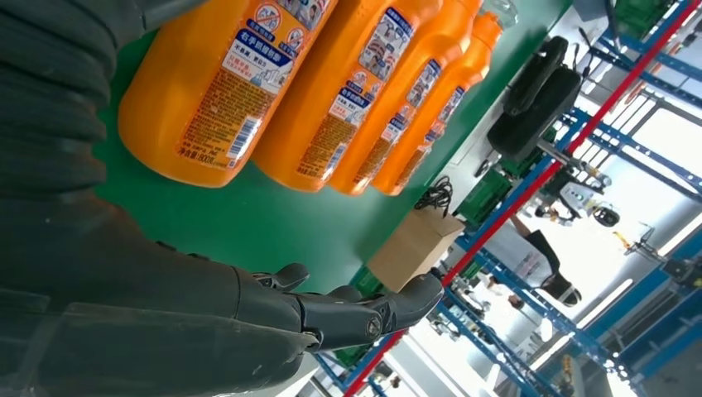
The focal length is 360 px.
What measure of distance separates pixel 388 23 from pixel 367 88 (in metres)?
0.054

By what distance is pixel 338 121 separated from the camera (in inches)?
12.35

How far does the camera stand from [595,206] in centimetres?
397.5

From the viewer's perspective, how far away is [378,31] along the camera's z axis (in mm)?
289

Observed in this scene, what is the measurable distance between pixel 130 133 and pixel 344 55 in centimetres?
16.6

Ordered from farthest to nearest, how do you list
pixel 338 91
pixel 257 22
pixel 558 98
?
pixel 558 98 → pixel 338 91 → pixel 257 22

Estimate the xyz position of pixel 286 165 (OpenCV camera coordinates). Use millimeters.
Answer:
(-56, -34, 313)

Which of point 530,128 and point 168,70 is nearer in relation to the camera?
point 168,70

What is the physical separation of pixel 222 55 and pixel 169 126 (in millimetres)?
52

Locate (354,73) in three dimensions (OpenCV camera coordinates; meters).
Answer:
(0.004, -0.109, 0.297)

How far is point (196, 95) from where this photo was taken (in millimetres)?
207

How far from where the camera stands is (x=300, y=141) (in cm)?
30.7

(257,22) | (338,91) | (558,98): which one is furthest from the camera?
(558,98)

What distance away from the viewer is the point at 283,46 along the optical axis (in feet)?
0.727

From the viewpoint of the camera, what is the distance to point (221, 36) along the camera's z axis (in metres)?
0.201

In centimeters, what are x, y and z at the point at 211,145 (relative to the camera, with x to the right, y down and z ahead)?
(-8.8, -3.7, 22.6)

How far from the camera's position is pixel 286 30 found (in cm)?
21.7

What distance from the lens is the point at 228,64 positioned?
207mm

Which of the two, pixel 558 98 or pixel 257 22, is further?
pixel 558 98

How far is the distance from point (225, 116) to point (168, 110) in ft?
0.105

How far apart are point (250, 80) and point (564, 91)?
0.925 meters

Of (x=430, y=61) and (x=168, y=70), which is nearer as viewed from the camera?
(x=168, y=70)

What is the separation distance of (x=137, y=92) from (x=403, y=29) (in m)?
0.212
